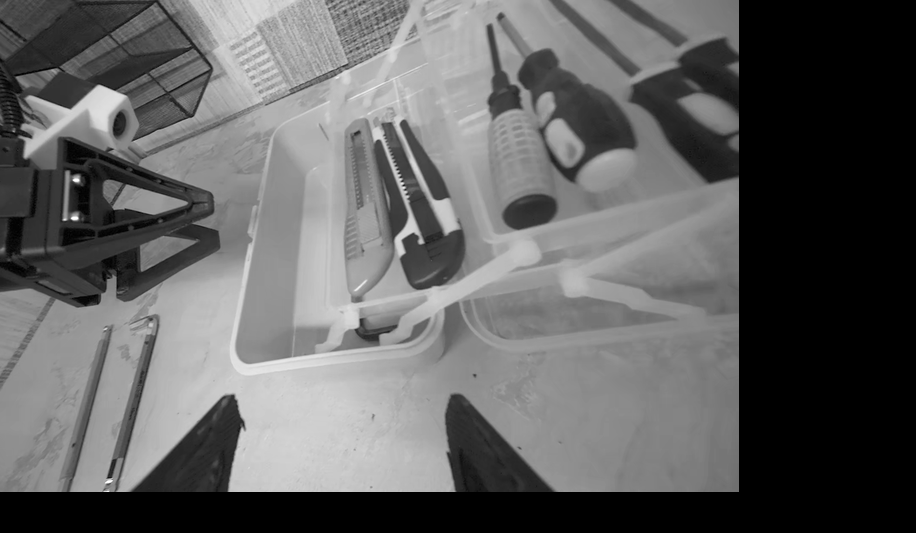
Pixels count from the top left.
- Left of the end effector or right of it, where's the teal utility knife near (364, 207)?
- I'm going with right.
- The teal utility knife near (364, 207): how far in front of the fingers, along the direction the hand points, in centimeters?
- Roughly 12.9 centimetres.
